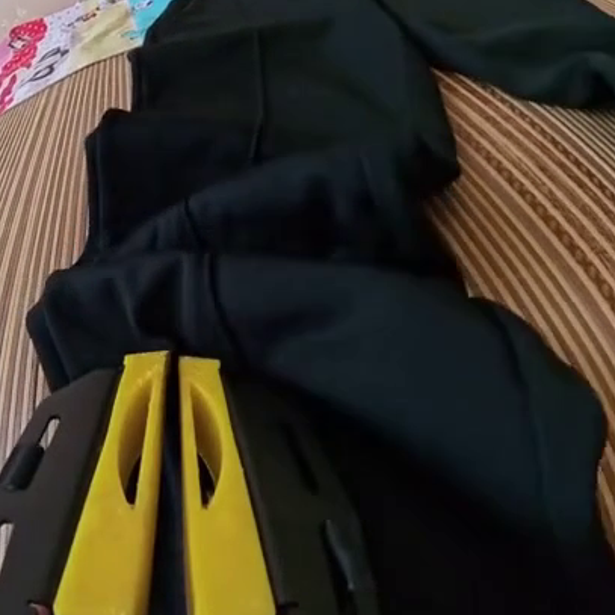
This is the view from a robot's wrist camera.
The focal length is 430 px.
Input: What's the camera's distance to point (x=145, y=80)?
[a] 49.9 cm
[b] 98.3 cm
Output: a
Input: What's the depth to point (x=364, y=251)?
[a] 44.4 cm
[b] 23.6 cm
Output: b
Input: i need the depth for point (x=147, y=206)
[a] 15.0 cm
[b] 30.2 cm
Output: b
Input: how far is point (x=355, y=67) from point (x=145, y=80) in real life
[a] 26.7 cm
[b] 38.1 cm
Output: a
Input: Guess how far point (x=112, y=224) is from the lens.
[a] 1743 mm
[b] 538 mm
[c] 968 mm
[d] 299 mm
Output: d
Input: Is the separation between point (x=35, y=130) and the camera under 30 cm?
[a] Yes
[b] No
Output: b
